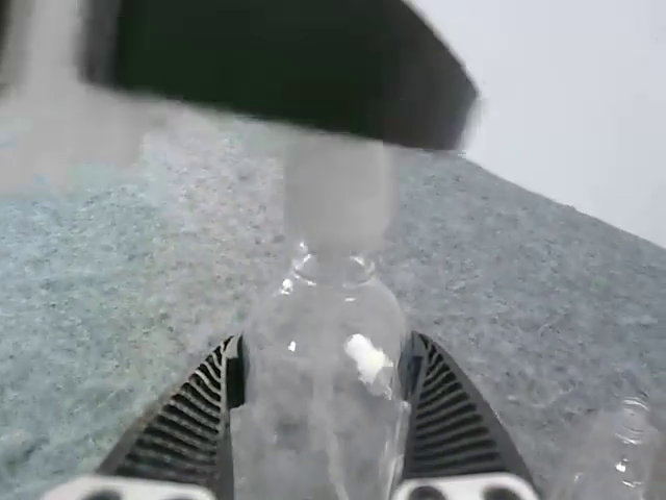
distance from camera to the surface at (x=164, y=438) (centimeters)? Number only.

8.6

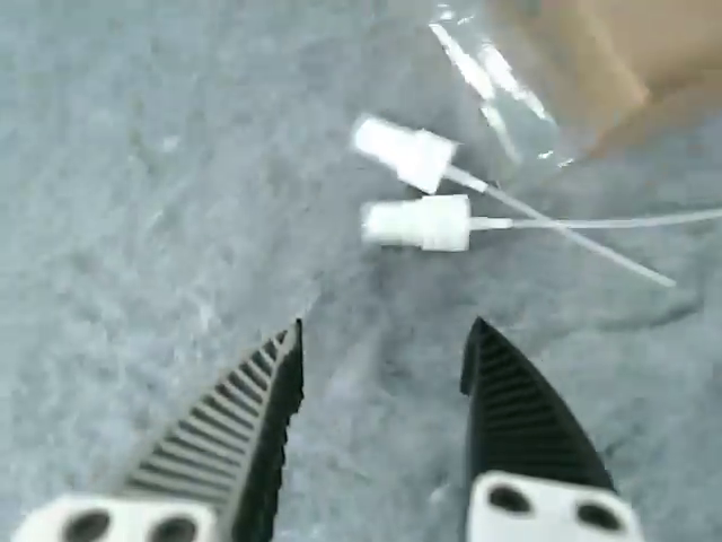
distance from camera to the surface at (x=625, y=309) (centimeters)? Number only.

19.0

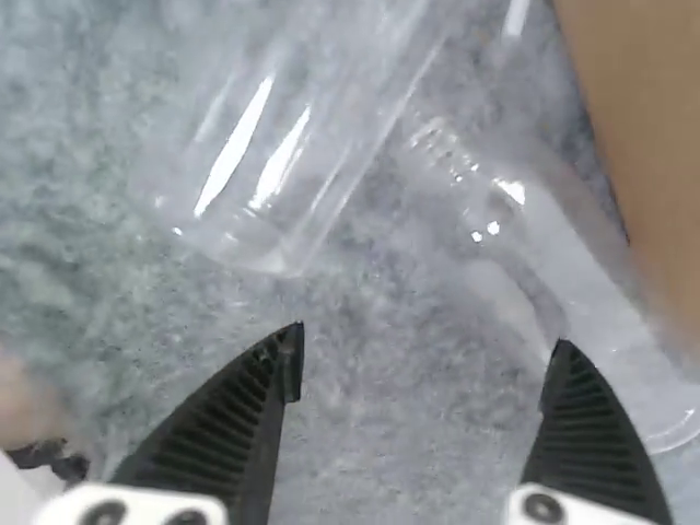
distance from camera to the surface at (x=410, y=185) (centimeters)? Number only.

13.7

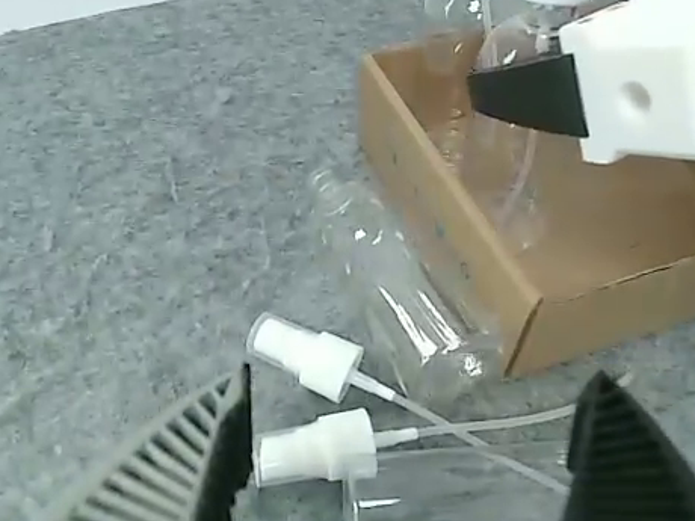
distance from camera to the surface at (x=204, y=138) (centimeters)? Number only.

30.3

